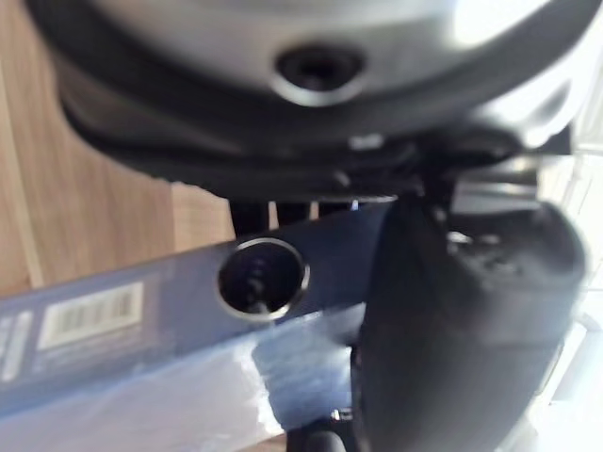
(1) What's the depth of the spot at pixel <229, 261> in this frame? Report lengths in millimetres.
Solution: 75mm
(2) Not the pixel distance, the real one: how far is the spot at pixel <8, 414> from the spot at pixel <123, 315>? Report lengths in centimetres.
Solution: 3.2cm
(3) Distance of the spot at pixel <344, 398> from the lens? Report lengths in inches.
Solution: 4.7in
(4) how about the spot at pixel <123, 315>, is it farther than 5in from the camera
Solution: no
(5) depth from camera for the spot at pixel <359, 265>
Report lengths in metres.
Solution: 0.076m
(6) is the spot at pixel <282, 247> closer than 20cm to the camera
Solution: yes
